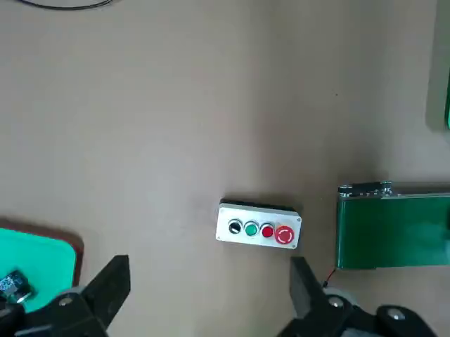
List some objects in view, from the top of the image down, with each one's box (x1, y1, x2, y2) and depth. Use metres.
green tray: [335, 194, 450, 269], 0.566 m
green tray: [0, 228, 77, 312], 0.630 m
small black device: [0, 270, 35, 304], 0.616 m

